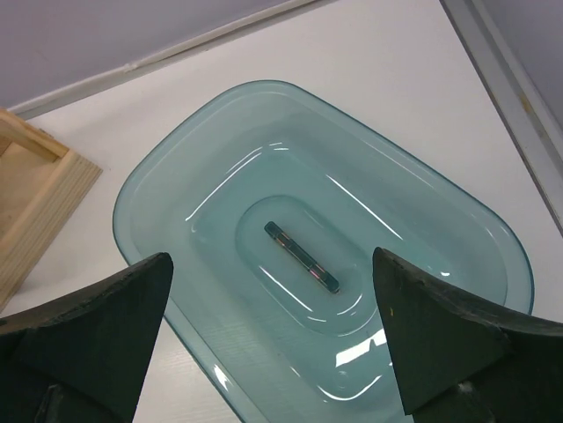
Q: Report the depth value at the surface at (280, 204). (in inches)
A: 15.9 inches
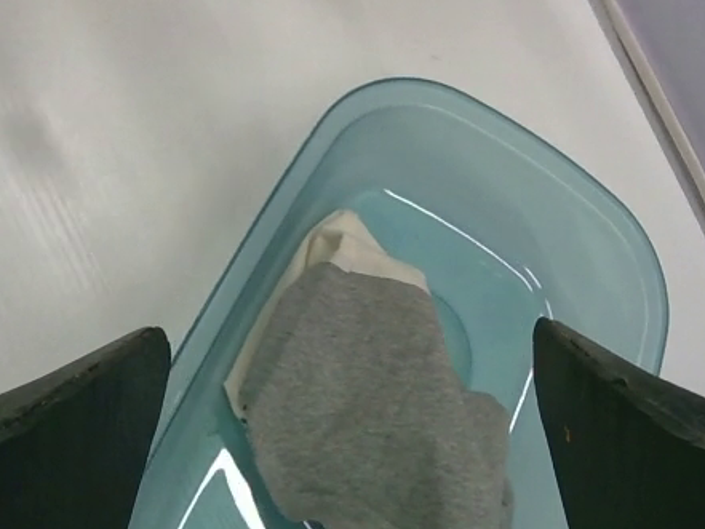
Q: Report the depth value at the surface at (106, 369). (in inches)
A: 4.7 inches
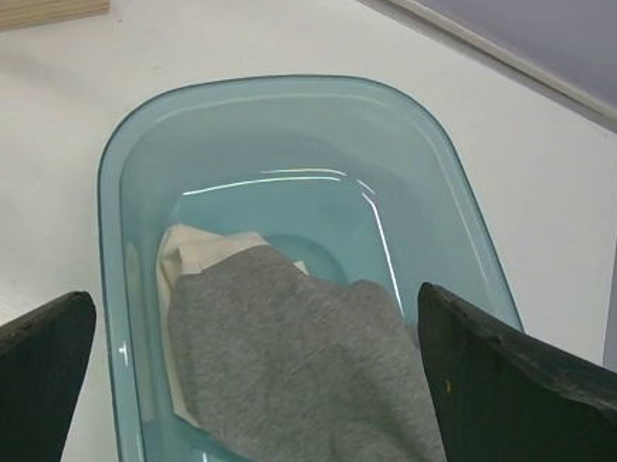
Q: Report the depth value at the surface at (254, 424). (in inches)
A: 13.6 inches
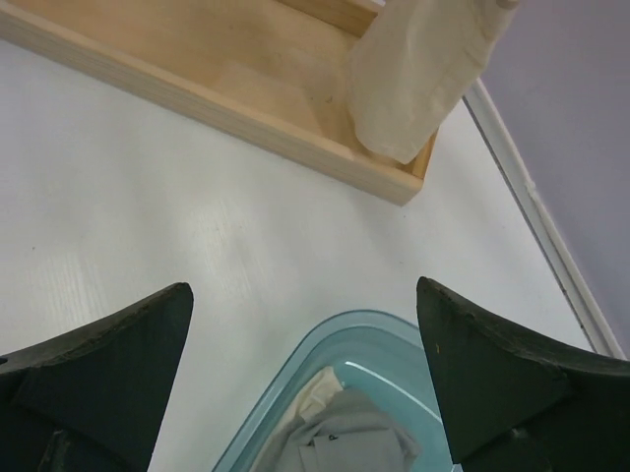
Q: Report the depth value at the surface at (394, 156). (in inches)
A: 15.9 inches
